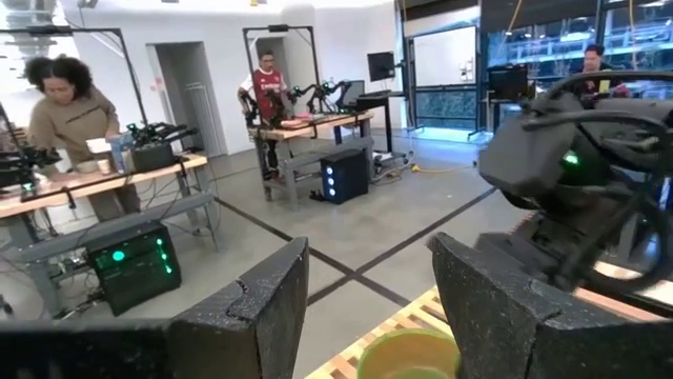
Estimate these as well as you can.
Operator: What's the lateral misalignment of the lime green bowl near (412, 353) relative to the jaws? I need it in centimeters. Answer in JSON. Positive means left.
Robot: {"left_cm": -7.5}
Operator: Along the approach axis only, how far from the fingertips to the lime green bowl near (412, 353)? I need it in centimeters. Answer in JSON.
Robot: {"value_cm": 21.4}
